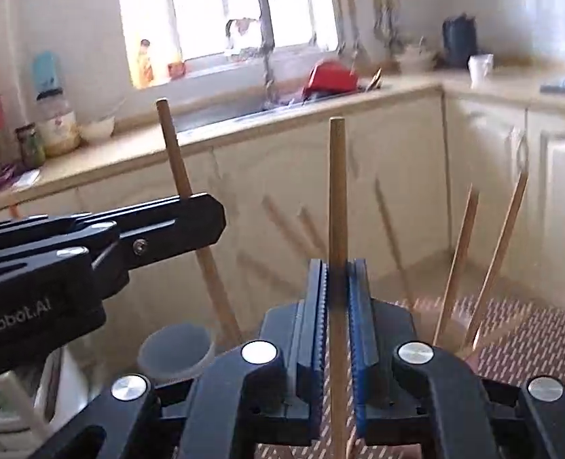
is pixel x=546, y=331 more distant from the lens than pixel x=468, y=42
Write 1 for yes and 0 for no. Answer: 0
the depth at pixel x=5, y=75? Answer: 1.31 m
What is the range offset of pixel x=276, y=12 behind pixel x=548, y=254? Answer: 0.58 m
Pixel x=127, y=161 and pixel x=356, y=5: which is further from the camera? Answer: pixel x=356, y=5
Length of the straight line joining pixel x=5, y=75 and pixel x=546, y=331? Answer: 1.80 m
